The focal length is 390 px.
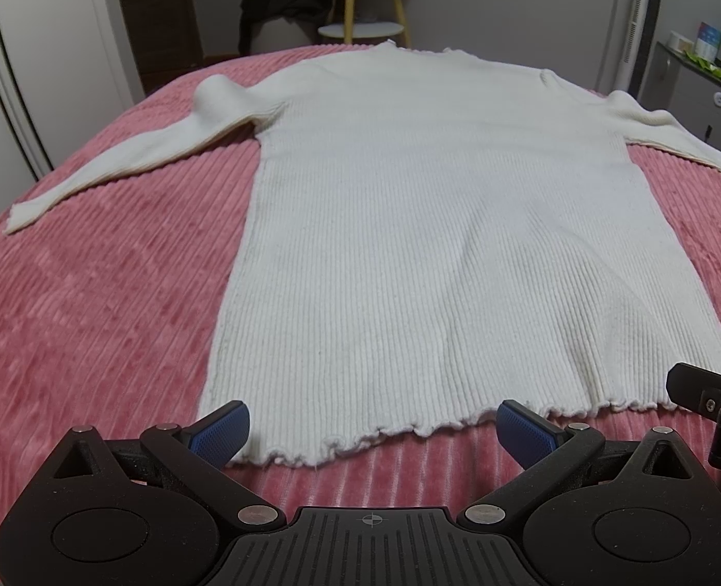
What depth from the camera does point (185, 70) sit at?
7.055 feet

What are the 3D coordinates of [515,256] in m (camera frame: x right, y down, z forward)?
(0.102, -0.025, 0.240)

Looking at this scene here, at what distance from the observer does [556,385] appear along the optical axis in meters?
0.18

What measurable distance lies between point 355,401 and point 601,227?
246 mm

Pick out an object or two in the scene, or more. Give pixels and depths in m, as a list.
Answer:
- cream ribbed long-sleeved sweater (421, 226): 0.268 m
- pink corduroy bedspread (86, 304): 0.247 m

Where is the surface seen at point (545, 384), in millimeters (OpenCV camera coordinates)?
(97, 47, 181)

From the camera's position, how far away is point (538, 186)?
294 millimetres

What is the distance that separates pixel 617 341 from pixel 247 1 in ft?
6.68

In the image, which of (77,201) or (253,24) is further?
(253,24)

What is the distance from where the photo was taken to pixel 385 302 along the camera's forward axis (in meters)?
0.22

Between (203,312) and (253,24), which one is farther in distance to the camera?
(253,24)

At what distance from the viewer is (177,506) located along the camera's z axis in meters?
0.06

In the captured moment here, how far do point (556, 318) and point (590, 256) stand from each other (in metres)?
0.07

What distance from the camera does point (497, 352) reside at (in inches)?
7.74

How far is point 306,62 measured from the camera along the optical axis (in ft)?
1.52

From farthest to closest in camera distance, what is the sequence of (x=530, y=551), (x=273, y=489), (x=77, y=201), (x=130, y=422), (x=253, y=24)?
(x=253, y=24), (x=77, y=201), (x=130, y=422), (x=273, y=489), (x=530, y=551)

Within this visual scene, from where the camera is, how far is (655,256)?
254mm

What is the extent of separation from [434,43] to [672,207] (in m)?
1.77
